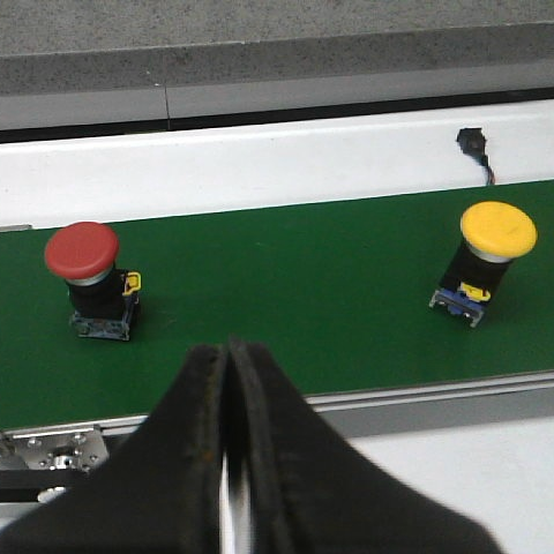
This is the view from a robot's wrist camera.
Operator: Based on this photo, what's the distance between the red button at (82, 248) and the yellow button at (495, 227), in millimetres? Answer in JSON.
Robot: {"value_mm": 225}
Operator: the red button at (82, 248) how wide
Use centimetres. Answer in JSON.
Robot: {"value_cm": 3.9}
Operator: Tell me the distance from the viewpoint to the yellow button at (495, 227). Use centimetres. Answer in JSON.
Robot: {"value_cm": 31.0}
